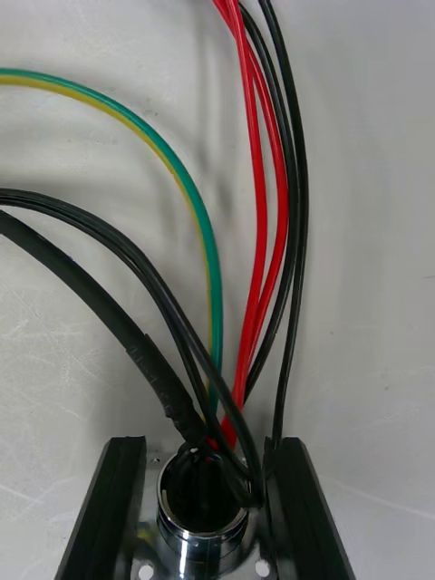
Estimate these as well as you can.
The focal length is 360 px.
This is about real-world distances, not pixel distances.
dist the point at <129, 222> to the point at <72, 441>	2.4 inches
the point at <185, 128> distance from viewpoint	3.4 inches
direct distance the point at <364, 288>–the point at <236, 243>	1.4 inches
